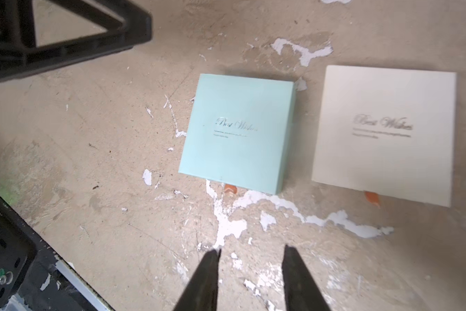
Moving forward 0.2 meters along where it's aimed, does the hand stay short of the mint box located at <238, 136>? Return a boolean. False
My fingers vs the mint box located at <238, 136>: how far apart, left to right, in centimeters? Left 1.1 centimeters.
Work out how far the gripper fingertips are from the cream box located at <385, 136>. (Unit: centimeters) 13.8 centimeters.
